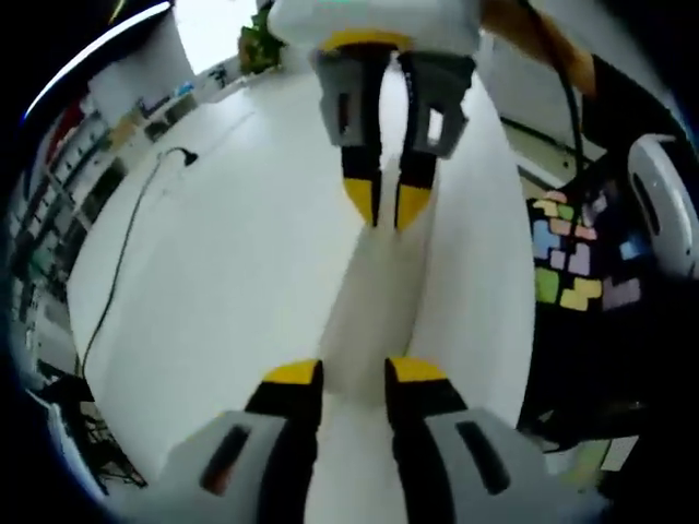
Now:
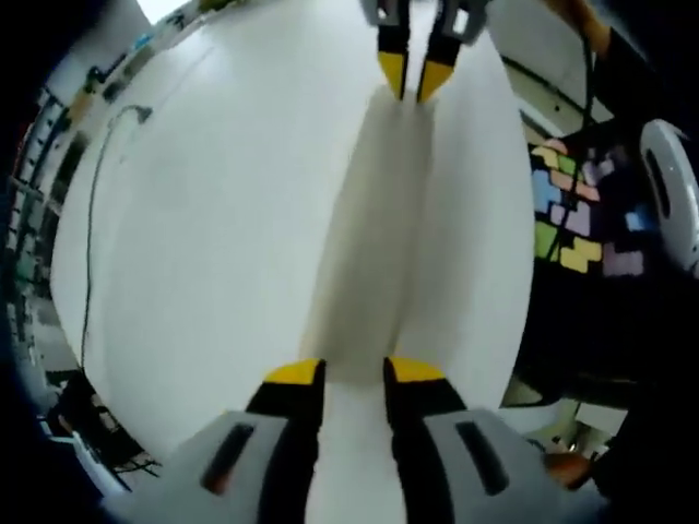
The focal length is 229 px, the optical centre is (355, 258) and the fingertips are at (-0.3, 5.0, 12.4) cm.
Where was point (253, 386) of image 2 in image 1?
[253, 387]
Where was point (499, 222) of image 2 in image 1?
[499, 269]
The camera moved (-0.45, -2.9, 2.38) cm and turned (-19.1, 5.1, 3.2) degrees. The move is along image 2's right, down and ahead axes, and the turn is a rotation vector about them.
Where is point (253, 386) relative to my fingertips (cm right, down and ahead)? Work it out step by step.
Same point in image 1: (253, 387)
Lens distortion: too large to triangulate
Estimated depth ≈ 14.9 cm
Right of the camera ≈ -8.2 cm
Down from the camera ≈ 10.3 cm
From the fingertips = (right, down, depth) − fingertips = (-8.2, 10.3, 14.9) − (-0.3, 5.0, 12.4) = (-7.9, 5.3, 2.5) cm
Is that point where the fingertips would close? no
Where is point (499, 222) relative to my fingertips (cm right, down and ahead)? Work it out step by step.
Same point in image 1: (499, 269)
Lens distortion: too large to triangulate
Estimated depth ≈ 16.4 cm
Right of the camera ≈ 12.2 cm
Down from the camera ≈ -3.1 cm
From the fingertips = (right, down, depth) − fingertips = (12.2, -3.1, 16.4) − (-0.3, 5.0, 12.4) = (12.5, -8.1, 4.0) cm
Is that point where the fingertips would close? no
